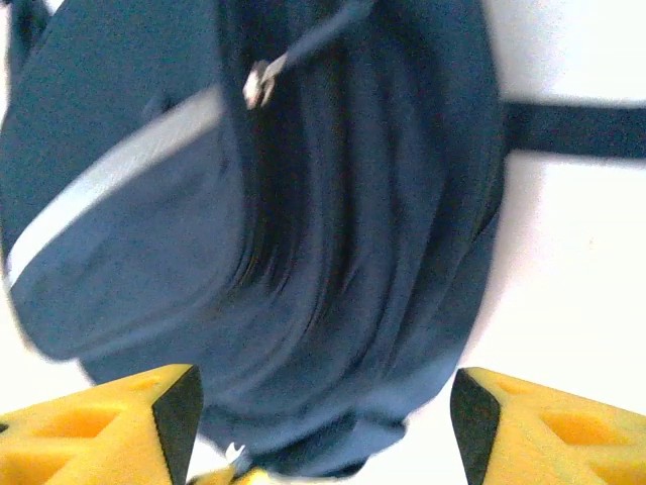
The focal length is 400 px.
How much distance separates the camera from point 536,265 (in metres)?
0.18

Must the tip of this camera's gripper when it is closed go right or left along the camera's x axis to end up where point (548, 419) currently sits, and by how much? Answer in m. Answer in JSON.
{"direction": "right", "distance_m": 0.039}

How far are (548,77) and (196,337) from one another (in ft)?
0.61

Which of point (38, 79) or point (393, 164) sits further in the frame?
point (38, 79)

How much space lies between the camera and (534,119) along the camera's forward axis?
0.566 feet

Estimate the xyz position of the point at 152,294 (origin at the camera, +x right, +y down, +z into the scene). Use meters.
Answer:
(-0.067, 0.021, 0.156)

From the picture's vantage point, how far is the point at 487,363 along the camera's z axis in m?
0.20

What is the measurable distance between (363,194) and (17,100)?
186mm

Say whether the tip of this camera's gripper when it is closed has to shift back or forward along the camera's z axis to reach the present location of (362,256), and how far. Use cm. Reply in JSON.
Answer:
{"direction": "forward", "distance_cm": 5.4}

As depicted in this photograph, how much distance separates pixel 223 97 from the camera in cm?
12.3

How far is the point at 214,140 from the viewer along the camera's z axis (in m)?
0.13

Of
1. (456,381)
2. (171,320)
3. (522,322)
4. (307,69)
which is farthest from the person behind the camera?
(522,322)

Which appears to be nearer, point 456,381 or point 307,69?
point 456,381

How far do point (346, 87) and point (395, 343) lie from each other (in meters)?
0.10

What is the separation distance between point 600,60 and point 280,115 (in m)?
0.13

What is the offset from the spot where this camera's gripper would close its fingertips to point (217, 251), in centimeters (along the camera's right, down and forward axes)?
(-3.7, -3.1, 4.2)

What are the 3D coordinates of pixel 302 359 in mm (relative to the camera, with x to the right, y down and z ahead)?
(-8, 48, 164)

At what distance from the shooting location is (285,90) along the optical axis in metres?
0.13

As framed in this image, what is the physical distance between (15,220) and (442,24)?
9.28 inches

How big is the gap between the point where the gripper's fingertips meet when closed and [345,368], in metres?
0.07

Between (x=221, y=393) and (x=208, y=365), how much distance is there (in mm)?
18

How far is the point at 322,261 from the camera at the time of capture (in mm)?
141

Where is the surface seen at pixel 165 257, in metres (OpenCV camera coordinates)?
(-0.059, 0.006, 0.150)

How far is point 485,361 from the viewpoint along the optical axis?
7.74 inches

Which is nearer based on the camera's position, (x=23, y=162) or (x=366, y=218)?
(x=366, y=218)

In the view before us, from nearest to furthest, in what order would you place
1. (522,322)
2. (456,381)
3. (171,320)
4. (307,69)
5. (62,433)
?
(62,433)
(456,381)
(307,69)
(171,320)
(522,322)

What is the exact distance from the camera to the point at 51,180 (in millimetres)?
194
